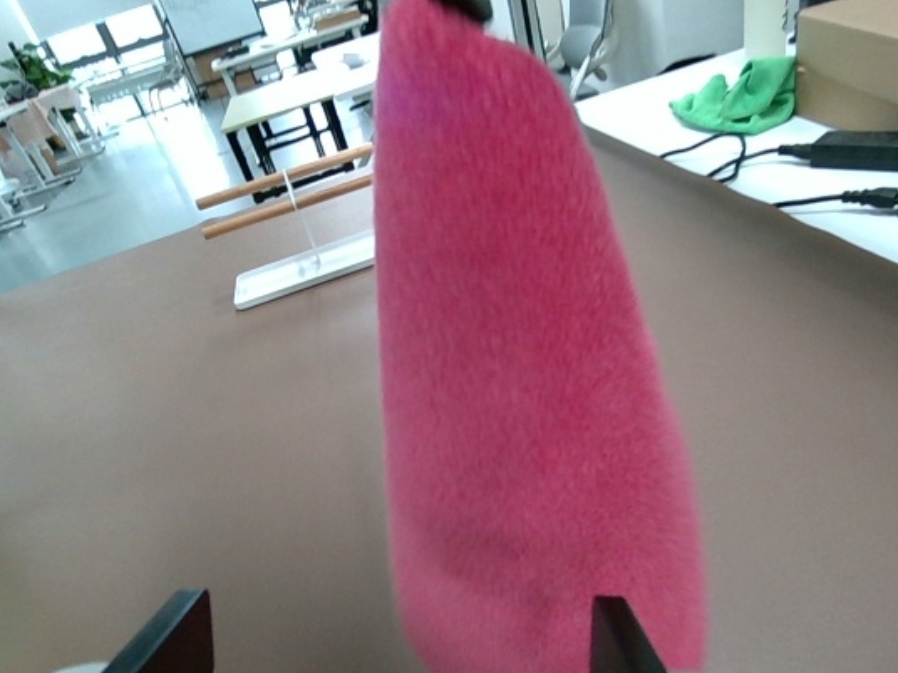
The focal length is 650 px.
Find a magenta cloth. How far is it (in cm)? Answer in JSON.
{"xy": [541, 488], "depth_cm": 19.5}
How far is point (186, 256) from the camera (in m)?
1.10
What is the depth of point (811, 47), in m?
0.83
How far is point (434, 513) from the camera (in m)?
0.20
